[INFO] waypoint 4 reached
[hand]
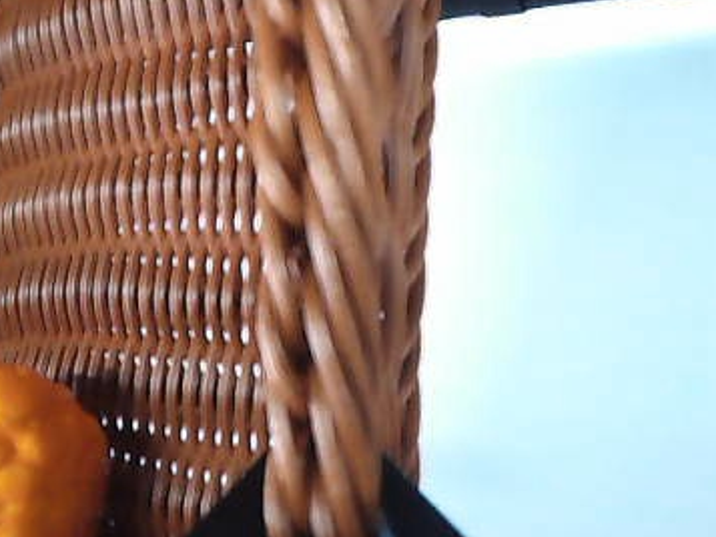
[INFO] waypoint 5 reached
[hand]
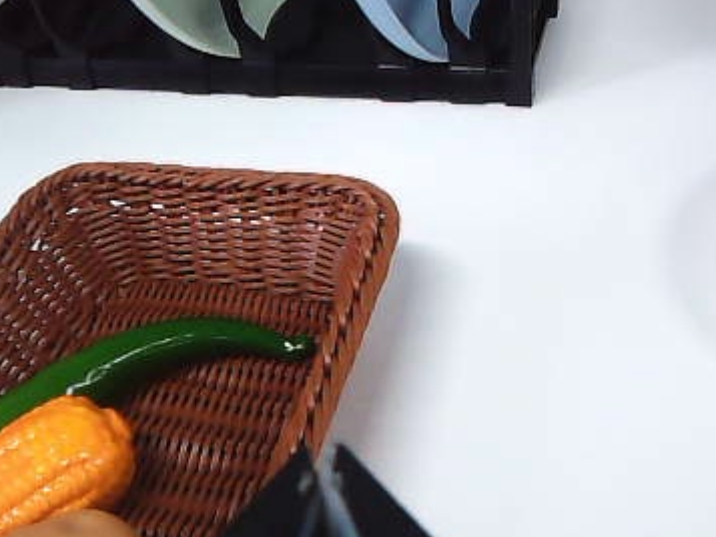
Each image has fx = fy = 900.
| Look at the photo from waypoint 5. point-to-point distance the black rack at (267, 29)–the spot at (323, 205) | 0.26 m |
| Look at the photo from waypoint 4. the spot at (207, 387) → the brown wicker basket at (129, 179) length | 0.05 m |
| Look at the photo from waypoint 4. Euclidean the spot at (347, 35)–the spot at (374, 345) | 0.04 m |
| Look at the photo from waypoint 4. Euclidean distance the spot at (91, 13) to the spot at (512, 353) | 0.24 m |
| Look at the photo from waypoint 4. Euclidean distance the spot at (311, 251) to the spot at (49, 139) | 0.15 m |
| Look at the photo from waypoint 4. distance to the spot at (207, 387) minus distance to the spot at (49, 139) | -0.04 m |
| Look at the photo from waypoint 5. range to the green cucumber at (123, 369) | 0.40 m |
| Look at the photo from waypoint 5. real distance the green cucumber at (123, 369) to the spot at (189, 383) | 0.04 m |
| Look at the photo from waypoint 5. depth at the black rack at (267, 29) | 0.64 m |
